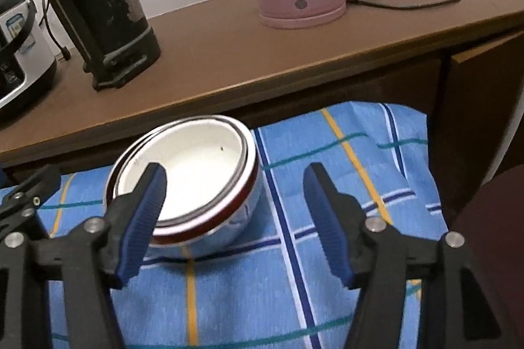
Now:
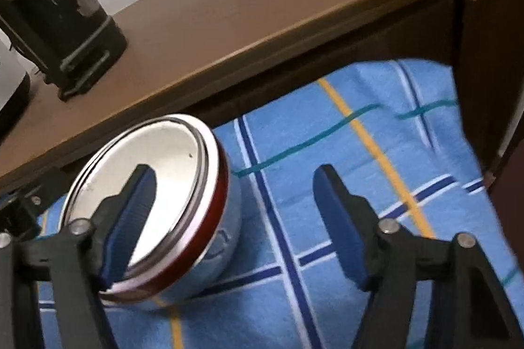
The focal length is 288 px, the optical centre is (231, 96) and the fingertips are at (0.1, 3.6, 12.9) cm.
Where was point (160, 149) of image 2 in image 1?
[199, 141]
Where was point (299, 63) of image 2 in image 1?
[307, 94]
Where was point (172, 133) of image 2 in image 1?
[215, 129]
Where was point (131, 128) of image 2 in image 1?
[178, 121]
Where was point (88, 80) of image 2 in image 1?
[124, 77]
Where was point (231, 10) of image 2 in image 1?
[257, 43]
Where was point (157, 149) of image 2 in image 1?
[196, 141]
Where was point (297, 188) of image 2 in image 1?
[297, 185]
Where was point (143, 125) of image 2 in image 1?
[189, 120]
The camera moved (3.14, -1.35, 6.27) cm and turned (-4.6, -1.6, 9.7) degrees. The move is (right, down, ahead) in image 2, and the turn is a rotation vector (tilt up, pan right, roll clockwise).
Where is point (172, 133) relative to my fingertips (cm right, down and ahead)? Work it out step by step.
Same point in image 1: (215, 129)
Lens distortion: small
Corrected for the turn = (215, 129) rotated by (4.6, 1.6, -9.7) degrees = (227, 107)
Shift in x = 227 - 172 = 55 px
Pixels from centre = 227 - 231 = -4 px
Depth = (focal length * move right - pixels from centre * move ahead) / shift = (288 * 3.14 - (-4) * 6.27) / 55 = (904.32 - (-25.08)) / 55 = 929.4 / 55 = 16.9 cm
Right of the camera = (x - centre x) * depth / focal length = (172 - 231) * 16.9 / 288 = -3.5 cm
Down from the camera = (y - centre y) * depth / focal length = (133 - 96) * 16.9 / 288 = 2.2 cm
Offset = (right, down, depth) - fingertips = (-3.5, 2.2, 16.9) - (0.1, 3.6, 12.9) = (-3.6, -1.4, 4.0) cm
Between the fingers? no
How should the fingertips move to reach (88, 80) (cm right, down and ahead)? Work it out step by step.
Same point in image 1: (124, 77)
Lens distortion: too large to triangulate
Estimated depth ~ 31.8 cm
Right of the camera ~ -17.3 cm
Down from the camera ~ -1.9 cm
Offset = (right, down, depth) - fingertips = (-17.3, -1.9, 31.8) - (0.1, 3.6, 12.9) = (-17.4, -5.5, 18.9) cm
Between the fingers? no
